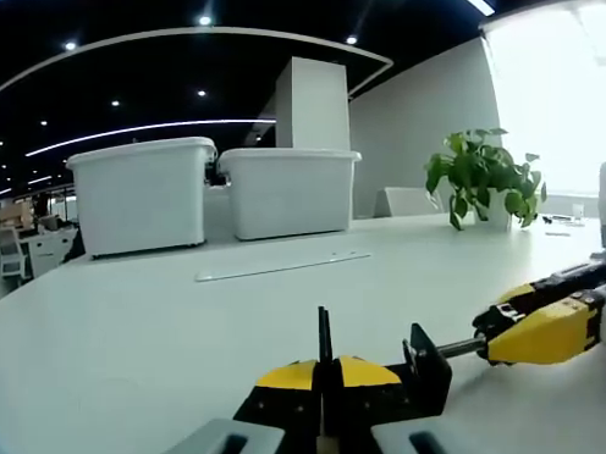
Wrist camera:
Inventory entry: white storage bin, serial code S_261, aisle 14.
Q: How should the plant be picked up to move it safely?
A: Hold it by its pot and keep it upright, without pulling on the leaves.
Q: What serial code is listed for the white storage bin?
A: The serial code listed for the white storage bin is S_261.
Q: Measure the spot at pixel (x=282, y=265) to the point at (x=414, y=219), straight line. In meters, please. Leave out the unit.
A: 0.730
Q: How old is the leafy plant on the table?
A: The photo doesn't show how old the plant is, so I can't tell.
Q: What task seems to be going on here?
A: Robotic tabletop manipulation, exact task unclear.
